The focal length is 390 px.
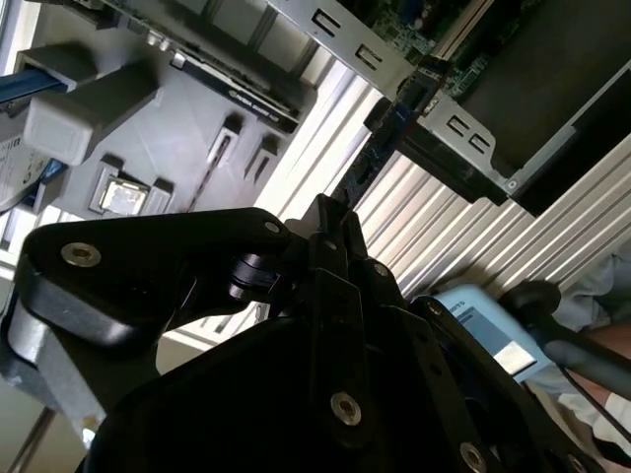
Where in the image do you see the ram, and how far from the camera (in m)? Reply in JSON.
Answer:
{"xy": [381, 149], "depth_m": 0.144}

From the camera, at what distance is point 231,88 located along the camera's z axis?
25.1 centimetres

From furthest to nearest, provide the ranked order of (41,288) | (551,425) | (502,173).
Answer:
(502,173)
(551,425)
(41,288)

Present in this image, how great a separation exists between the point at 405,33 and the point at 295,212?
0.18 metres

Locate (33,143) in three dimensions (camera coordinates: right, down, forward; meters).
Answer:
(-0.144, -0.047, 0.198)

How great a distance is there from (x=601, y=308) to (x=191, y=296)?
3.262 feet

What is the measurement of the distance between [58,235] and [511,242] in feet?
1.48

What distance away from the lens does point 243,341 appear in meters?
0.08

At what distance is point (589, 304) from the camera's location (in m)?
0.67

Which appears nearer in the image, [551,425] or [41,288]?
[41,288]

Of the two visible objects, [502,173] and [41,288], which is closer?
[41,288]

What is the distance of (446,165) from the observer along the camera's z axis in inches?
8.55

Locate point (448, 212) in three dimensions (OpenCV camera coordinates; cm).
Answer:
(13.9, -2.4, 40.4)

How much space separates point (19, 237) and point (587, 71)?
1.623ft

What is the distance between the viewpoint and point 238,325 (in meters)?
0.47

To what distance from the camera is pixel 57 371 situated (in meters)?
0.07

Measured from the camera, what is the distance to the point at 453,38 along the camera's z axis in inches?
11.86

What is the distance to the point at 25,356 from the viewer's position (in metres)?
0.07
